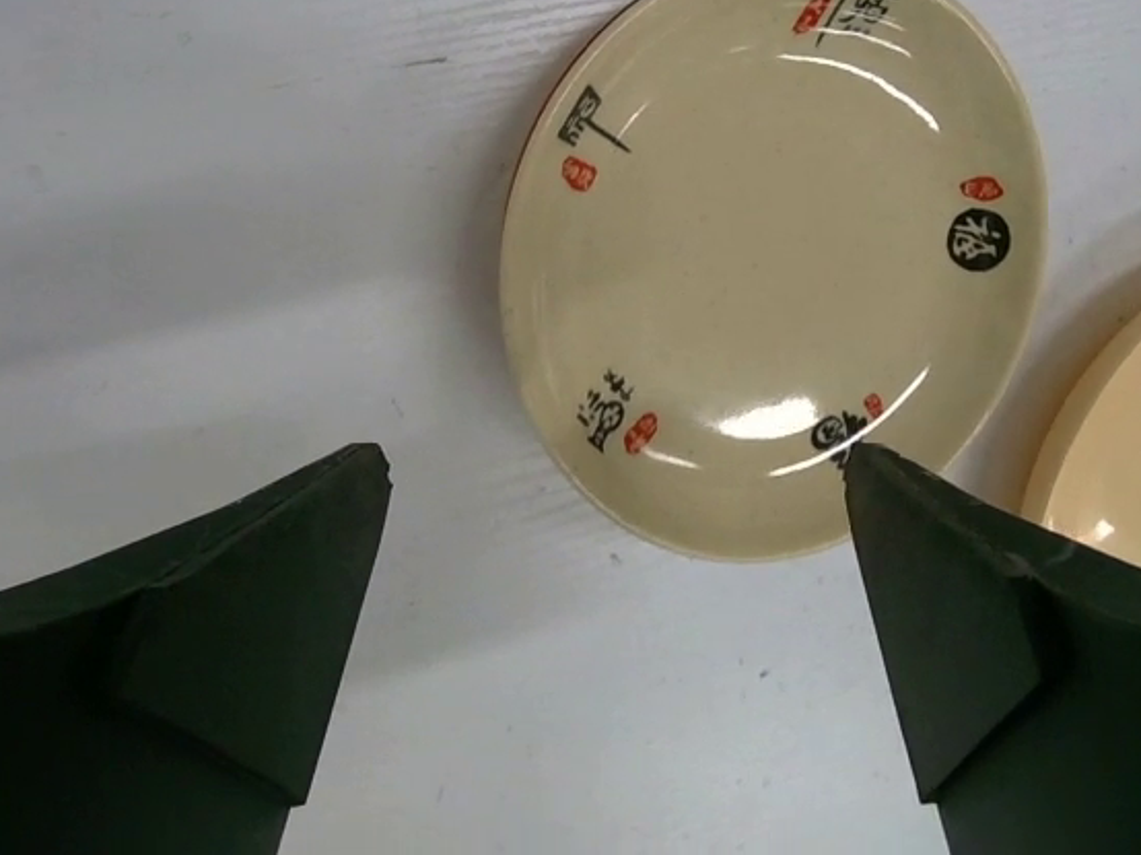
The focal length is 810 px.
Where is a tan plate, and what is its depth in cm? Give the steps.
Pixel: (775, 225)
Endpoints: (532, 416), (1011, 77)
Span in the image = sqrt((1011 - 532)^2 + (416 - 77)^2) = 587 px
Actual span ≈ 14.7 cm
Depth = focal length * actual span / span in the image = 810 * 14.7 / 587 = 20.3 cm
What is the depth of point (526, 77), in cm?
19.6
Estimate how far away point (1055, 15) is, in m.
0.233
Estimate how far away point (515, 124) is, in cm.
19.8
